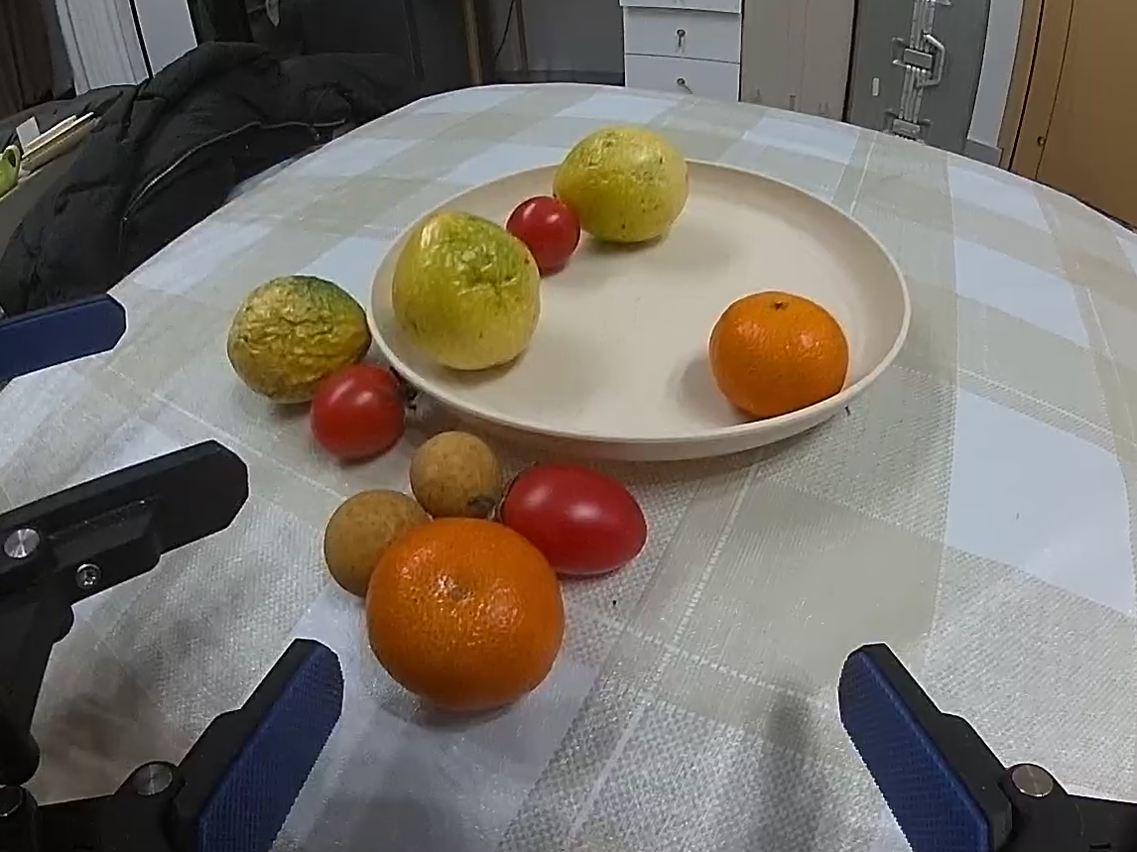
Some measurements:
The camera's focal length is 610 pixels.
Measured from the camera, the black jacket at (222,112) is 593 millimetres away.
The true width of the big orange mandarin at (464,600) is 43 millimetres.
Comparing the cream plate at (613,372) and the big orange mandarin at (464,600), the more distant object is the cream plate.
